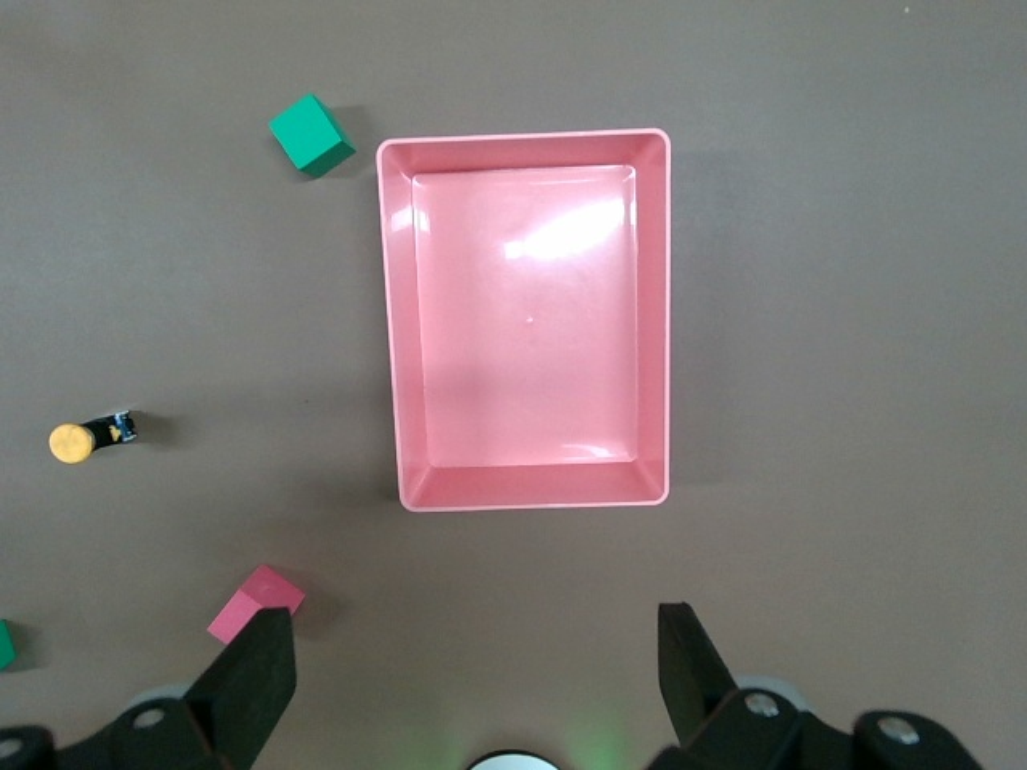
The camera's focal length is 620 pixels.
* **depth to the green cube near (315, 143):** 55.5 cm
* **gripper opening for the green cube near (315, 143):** 5.1 cm
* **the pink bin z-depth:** 61.5 cm
